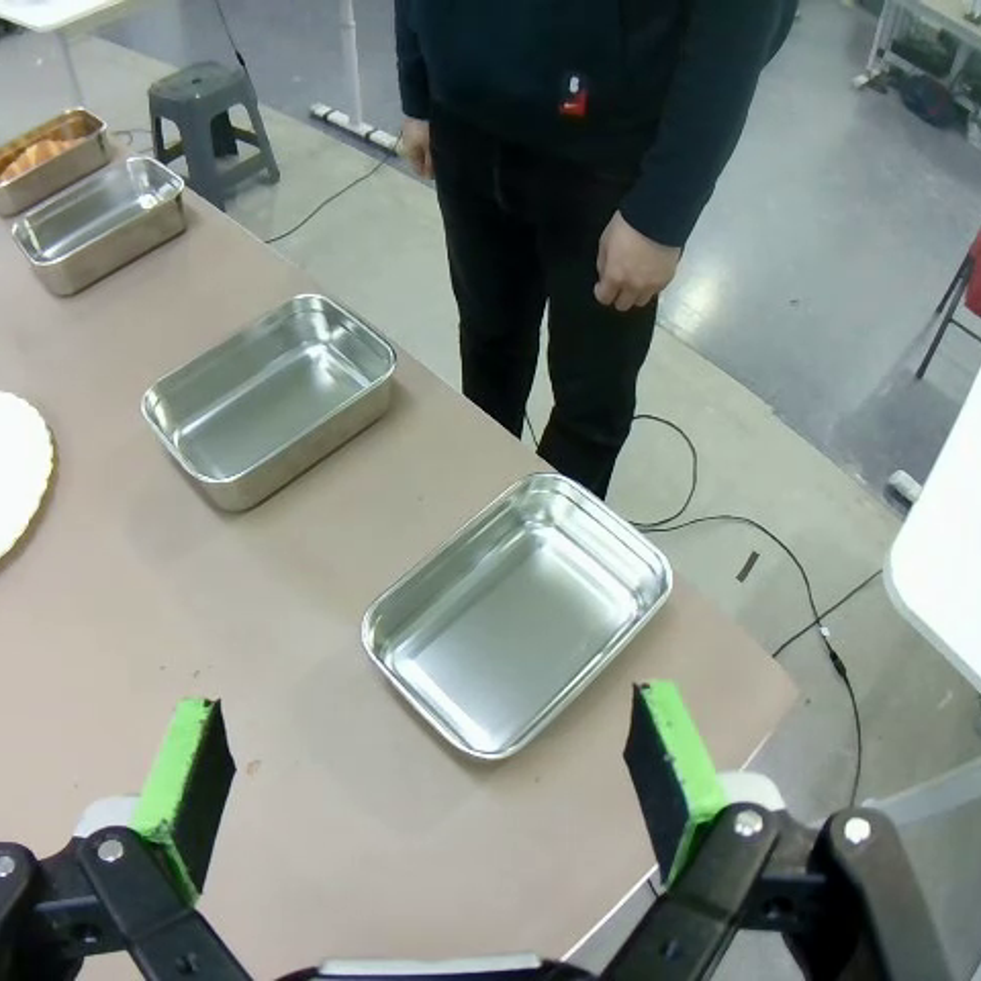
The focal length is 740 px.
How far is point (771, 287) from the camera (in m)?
1.96
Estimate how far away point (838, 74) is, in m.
2.86
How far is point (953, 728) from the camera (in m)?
1.21
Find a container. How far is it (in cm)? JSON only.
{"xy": [272, 399], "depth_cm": 61.5}
